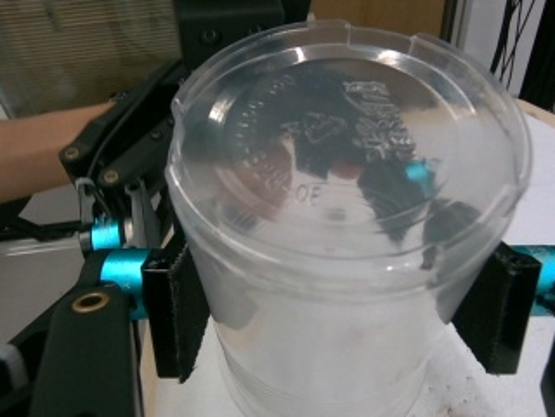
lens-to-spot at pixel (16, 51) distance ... 212 cm
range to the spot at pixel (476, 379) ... 23 cm
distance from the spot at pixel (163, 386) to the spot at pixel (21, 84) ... 257 cm
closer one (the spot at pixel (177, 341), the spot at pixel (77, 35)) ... The spot at pixel (177, 341)
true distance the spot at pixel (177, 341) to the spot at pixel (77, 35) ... 255 cm
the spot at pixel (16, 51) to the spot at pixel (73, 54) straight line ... 29 cm
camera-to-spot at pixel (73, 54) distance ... 219 cm
